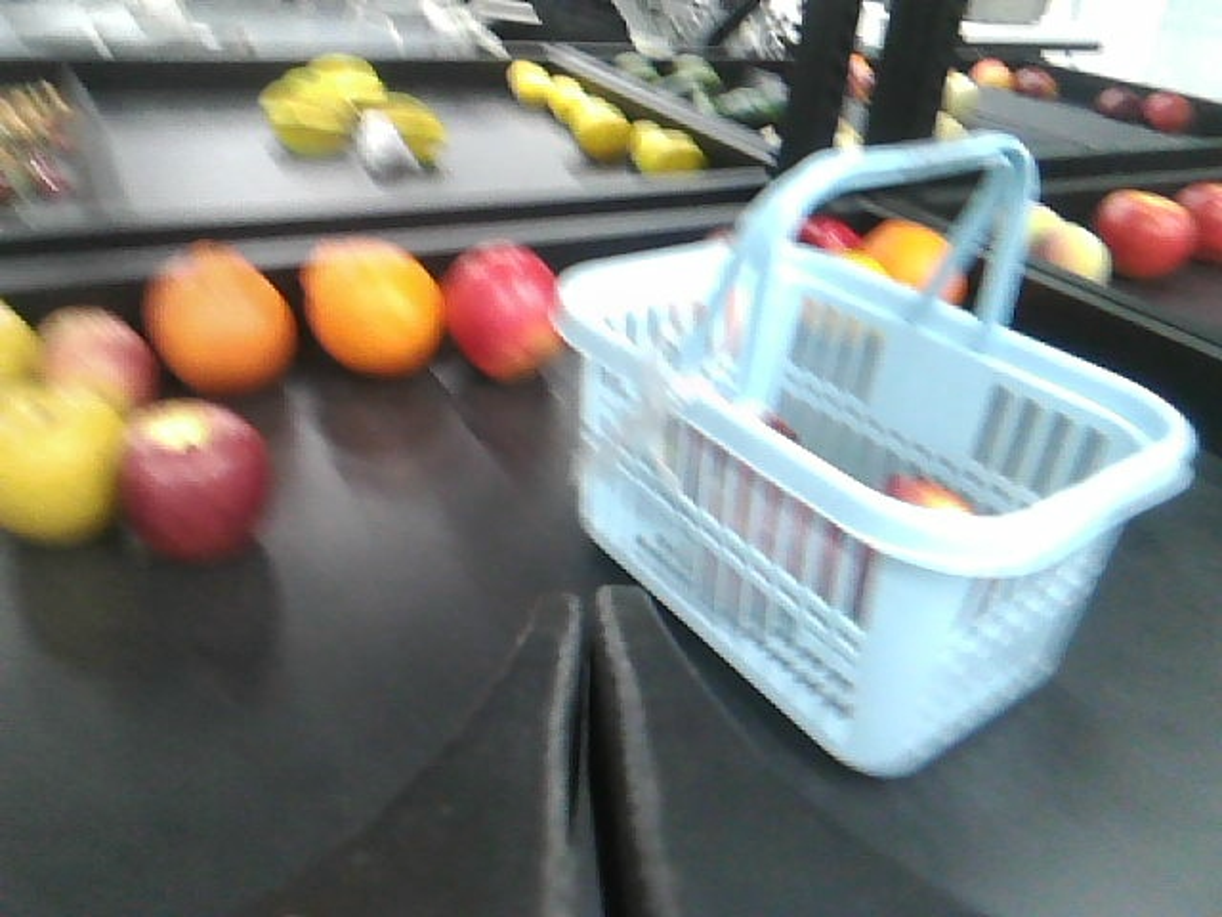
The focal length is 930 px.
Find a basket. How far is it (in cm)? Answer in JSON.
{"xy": [892, 621], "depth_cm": 37.6}
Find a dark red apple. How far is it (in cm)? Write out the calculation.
Location: (1198, 199)
Edge pixels: (1199, 182), (1199, 258)
Size in the image = 258 - 182 = 76 px
Real size ≈ 9.0 cm
Depth = focal length · real size / size in the image = 930 · 9.0 / 76 = 110.1 cm
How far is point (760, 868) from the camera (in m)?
0.062
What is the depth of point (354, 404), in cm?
69.2
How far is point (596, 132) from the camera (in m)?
1.289
